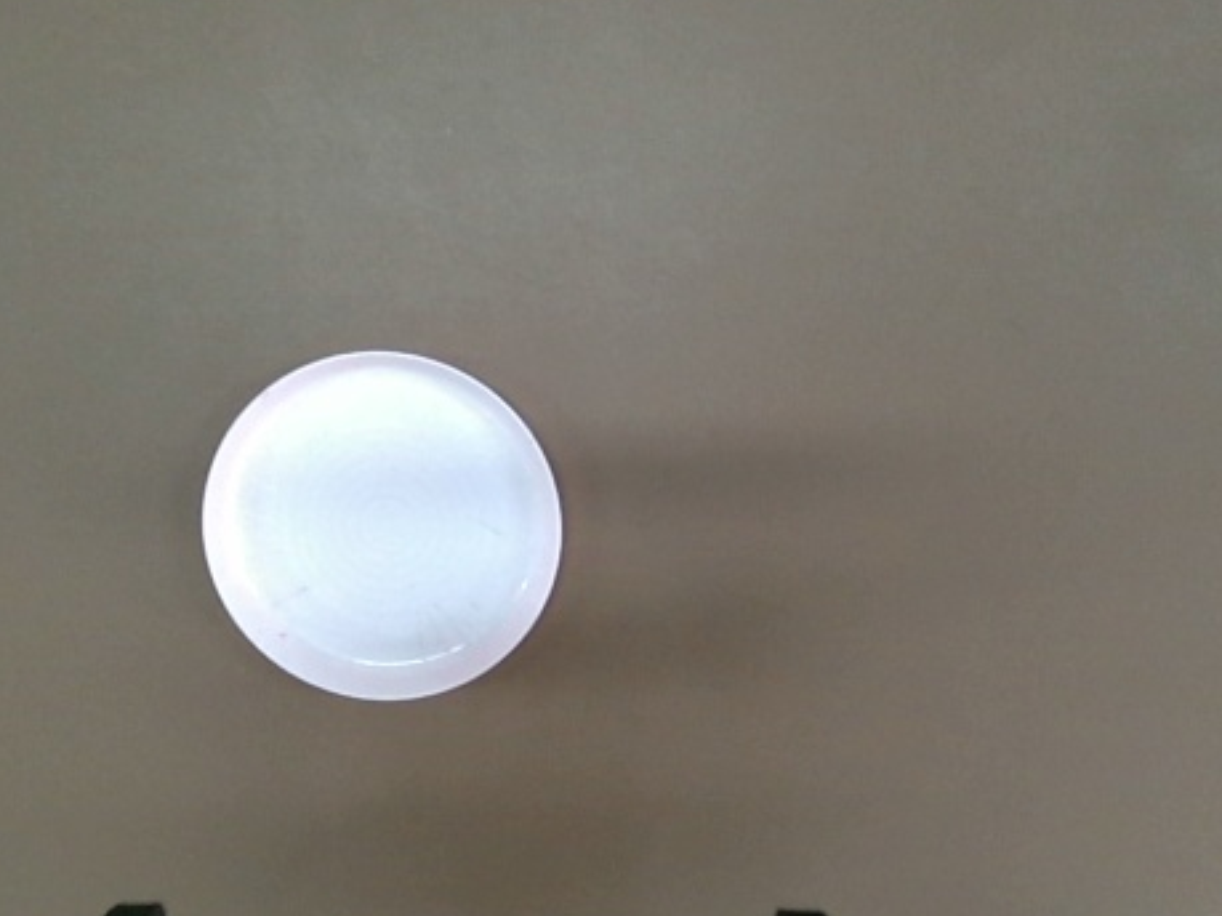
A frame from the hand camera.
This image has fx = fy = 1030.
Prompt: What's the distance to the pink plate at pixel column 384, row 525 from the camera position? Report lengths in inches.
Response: 21.6 inches.

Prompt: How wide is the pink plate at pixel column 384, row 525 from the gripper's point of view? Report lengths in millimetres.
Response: 186 millimetres.

